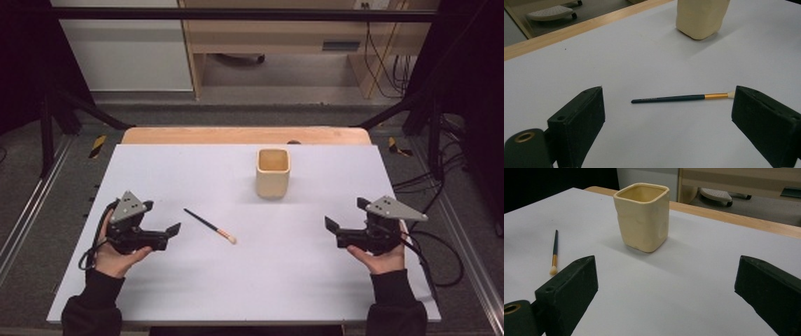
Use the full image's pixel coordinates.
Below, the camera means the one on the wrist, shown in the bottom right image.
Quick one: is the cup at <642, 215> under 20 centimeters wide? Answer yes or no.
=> Yes
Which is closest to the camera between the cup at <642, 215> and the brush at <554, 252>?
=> The cup
